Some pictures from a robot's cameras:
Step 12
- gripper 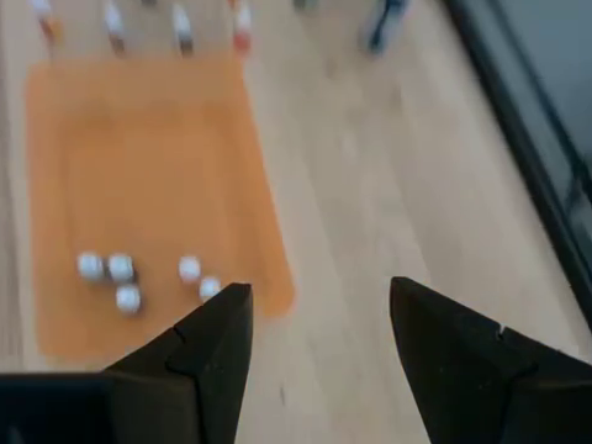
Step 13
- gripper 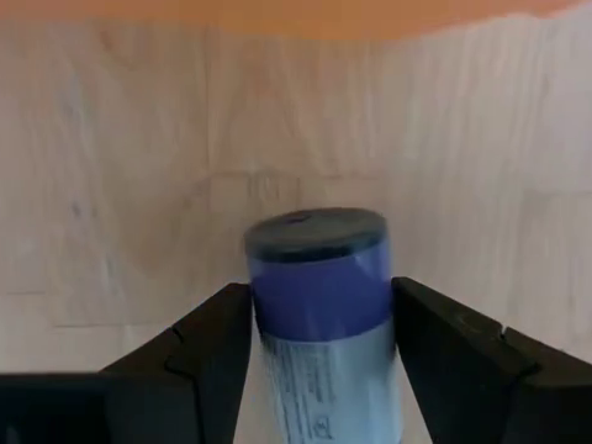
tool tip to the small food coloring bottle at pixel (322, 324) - 2.4 centimeters
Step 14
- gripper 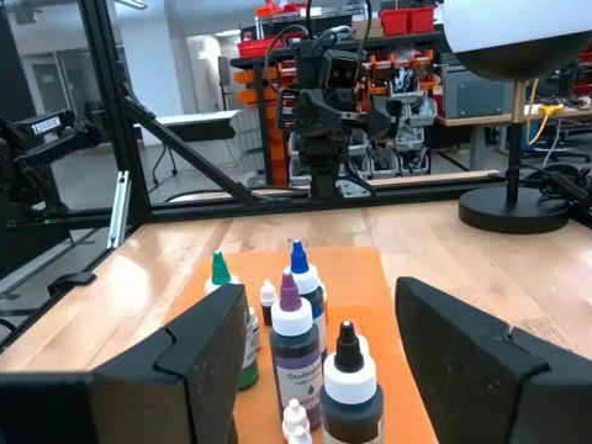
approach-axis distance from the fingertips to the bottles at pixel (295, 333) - 12.1 centimeters
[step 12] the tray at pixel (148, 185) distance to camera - 39.7 centimeters
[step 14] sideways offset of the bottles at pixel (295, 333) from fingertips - left by 0.4 centimeters
